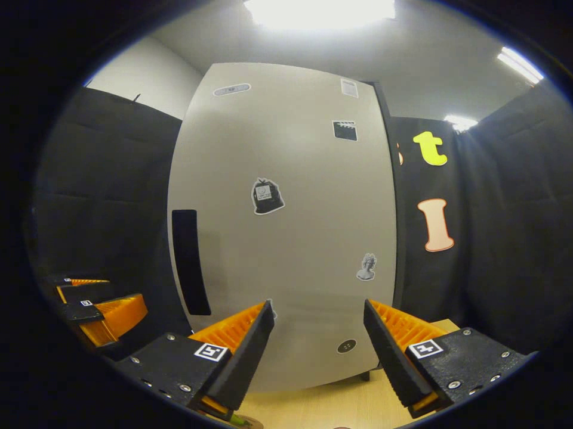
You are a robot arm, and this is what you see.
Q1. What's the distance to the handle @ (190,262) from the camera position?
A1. 0.198 m

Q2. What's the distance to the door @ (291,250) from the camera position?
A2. 0.241 m

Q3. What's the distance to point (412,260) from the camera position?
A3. 0.676 m

